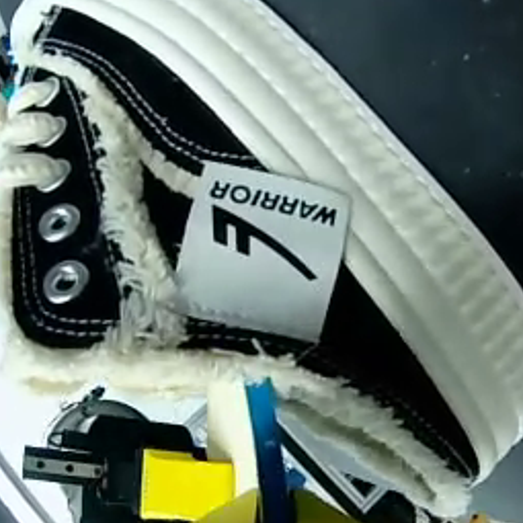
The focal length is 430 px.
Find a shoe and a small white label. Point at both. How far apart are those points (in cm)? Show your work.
Shoe: pixel (161, 76), depth ≈ 9.8 cm
Small white label: pixel (265, 232), depth ≈ 9.5 cm
Offset in the image plane ≈ 5.3 cm
Depth offset = 9.8 − 9.5 = 0.3 cm
Total distance = √(offset in the image plane² + depth offset²) = √(5.3² + 0.3²) = 5.3 cm
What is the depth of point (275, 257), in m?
0.095
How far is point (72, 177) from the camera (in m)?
0.105
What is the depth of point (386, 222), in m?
0.097
